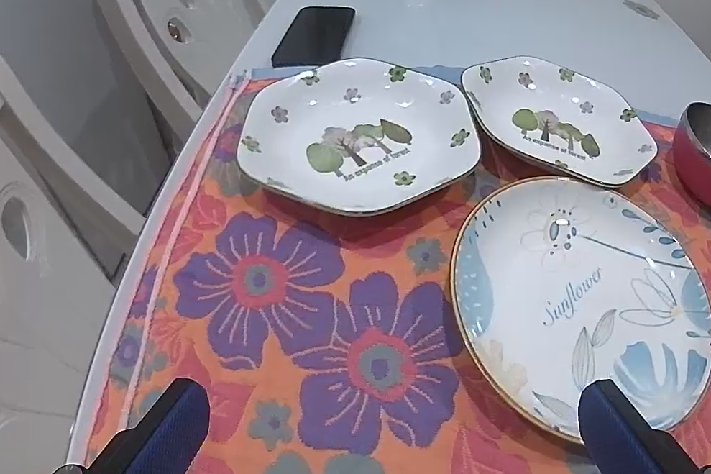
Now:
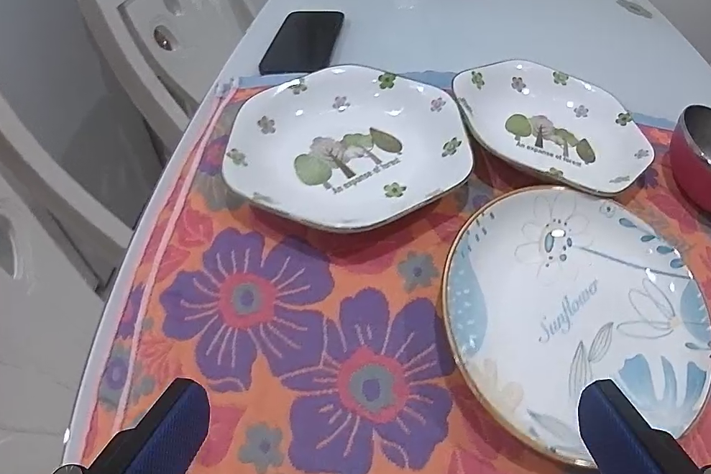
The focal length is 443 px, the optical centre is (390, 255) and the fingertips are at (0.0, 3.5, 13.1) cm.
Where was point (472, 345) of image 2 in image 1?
[478, 327]
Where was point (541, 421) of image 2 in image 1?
[545, 402]
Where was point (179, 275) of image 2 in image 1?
[192, 256]
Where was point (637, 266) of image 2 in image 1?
[639, 256]
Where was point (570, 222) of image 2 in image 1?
[574, 212]
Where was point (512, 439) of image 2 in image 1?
[517, 417]
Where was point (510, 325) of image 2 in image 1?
[515, 309]
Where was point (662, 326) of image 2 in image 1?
[663, 315]
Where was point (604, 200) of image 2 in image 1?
[607, 191]
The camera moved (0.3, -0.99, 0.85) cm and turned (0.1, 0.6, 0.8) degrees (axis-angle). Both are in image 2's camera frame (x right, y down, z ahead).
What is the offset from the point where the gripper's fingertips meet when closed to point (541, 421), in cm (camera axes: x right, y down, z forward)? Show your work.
Same point in image 1: (545, 402)
Lens distortion: too large to triangulate
Estimated depth ≈ 22.7 cm
Right of the camera ≈ 8.5 cm
Down from the camera ≈ 9.4 cm
Offset = (right, down, depth) − fingertips = (8.5, 9.4, 22.7) − (0.0, 3.5, 13.1) = (8.5, 5.9, 9.6) cm
If I closed now, would that point be between the fingertips? no
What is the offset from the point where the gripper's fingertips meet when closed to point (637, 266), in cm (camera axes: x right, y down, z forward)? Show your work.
Same point in image 1: (639, 256)
Lens distortion: too large to triangulate
Estimated depth ≈ 29.9 cm
Right of the camera ≈ 18.7 cm
Down from the camera ≈ 0.8 cm
Offset = (right, down, depth) − fingertips = (18.7, 0.8, 29.9) − (0.0, 3.5, 13.1) = (18.7, -2.7, 16.8) cm
If I closed now, would that point be between the fingertips? no
